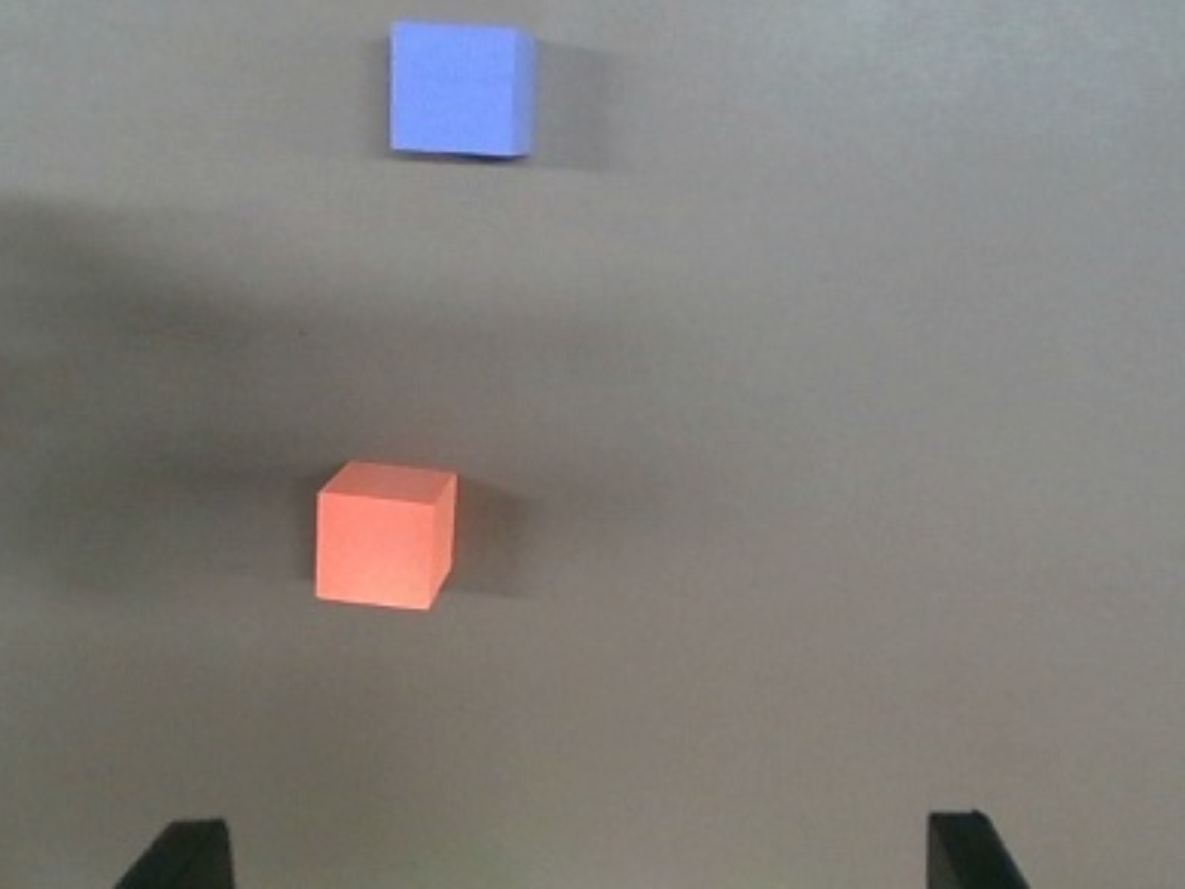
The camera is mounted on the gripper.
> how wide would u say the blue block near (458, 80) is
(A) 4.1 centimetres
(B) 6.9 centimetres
(B) 6.9 centimetres
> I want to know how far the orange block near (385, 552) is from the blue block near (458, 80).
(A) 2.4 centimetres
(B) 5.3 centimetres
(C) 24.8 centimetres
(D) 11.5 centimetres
(C) 24.8 centimetres
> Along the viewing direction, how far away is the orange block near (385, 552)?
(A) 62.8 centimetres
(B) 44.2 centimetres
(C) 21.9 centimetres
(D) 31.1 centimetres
(A) 62.8 centimetres
